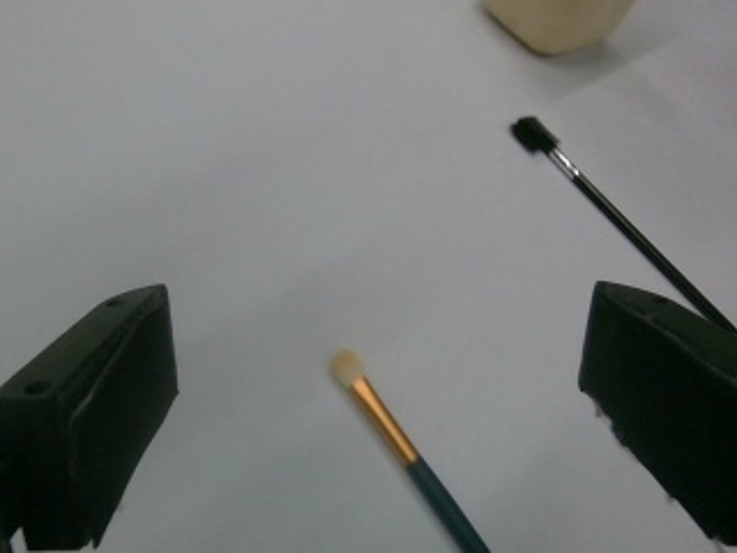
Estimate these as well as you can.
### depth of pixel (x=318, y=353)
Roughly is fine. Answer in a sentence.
It's roughly 0.21 m from the lens.

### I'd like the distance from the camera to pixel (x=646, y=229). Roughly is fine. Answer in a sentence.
Its depth is about 0.29 m.

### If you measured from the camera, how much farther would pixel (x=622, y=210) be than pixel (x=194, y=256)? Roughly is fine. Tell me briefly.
Just about 0.07 m.

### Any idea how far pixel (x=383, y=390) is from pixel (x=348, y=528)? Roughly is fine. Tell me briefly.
0.05 m or so.

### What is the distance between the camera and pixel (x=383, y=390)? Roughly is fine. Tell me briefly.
Roughly 0.20 m from the viewpoint.

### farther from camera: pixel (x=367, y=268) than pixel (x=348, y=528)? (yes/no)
yes

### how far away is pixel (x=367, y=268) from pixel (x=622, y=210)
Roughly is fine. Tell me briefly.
~0.16 m

